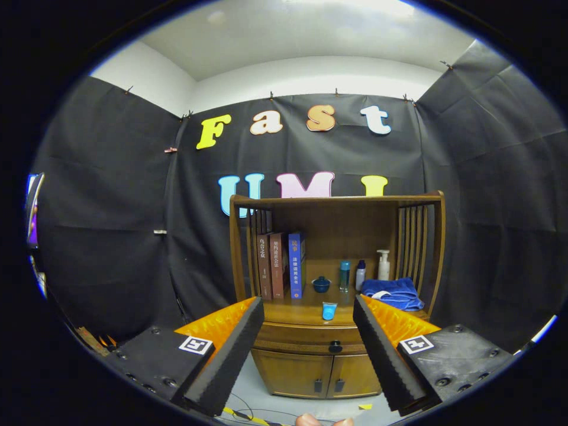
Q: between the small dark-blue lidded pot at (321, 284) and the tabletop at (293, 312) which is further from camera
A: small dark-blue lidded pot
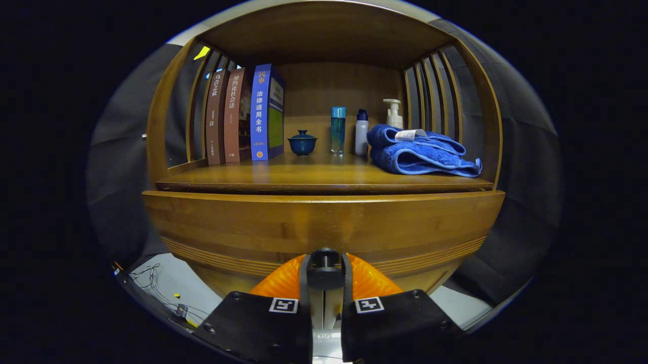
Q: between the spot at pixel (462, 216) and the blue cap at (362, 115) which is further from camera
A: blue cap at (362, 115)
